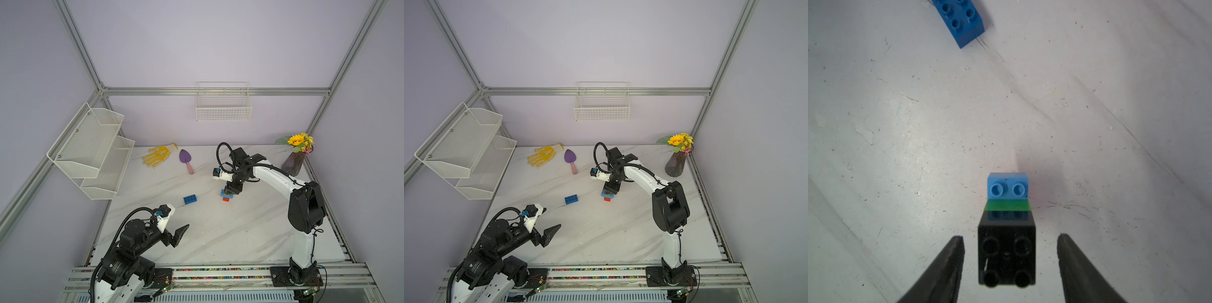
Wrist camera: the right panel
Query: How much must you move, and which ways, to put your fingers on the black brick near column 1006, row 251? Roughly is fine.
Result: Left 2mm, down 1mm and back 3mm
